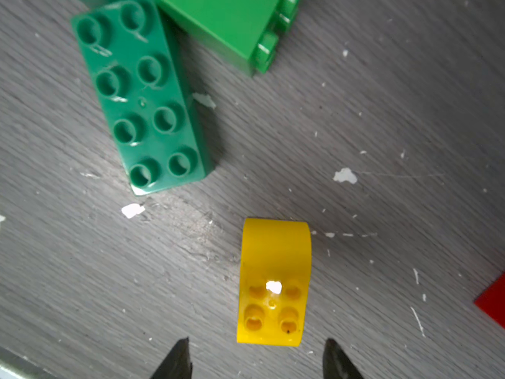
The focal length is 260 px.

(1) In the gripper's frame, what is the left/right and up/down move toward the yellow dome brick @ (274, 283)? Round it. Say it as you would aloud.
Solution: Right one centimetre; up one centimetre.
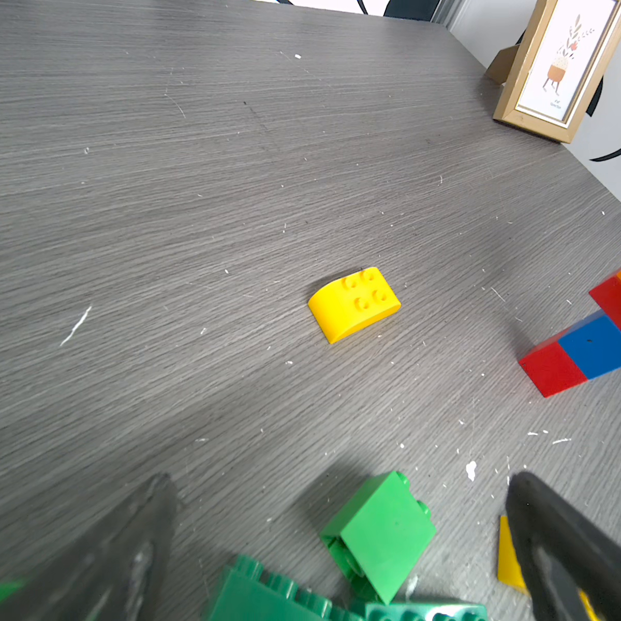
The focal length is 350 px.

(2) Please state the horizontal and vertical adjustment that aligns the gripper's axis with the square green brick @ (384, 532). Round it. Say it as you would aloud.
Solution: Right two centimetres; down seven centimetres.
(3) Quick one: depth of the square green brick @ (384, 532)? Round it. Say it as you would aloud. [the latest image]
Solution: Fifteen centimetres.
